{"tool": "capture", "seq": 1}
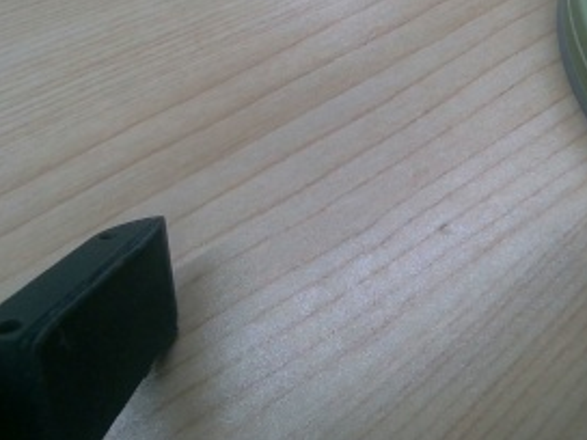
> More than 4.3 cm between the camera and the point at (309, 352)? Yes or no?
Yes
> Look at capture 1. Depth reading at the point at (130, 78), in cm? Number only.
13.0
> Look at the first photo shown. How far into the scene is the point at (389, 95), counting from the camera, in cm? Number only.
11.8
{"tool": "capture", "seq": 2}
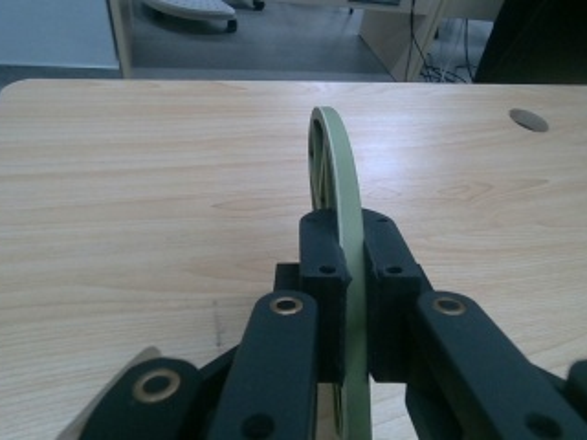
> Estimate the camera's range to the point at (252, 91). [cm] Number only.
41.7
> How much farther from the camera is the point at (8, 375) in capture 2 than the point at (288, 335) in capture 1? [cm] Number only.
10.3
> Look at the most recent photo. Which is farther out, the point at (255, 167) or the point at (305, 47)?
point at (305, 47)
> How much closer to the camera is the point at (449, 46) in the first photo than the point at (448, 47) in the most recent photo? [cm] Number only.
196.7
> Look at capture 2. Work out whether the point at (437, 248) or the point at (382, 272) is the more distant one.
point at (437, 248)
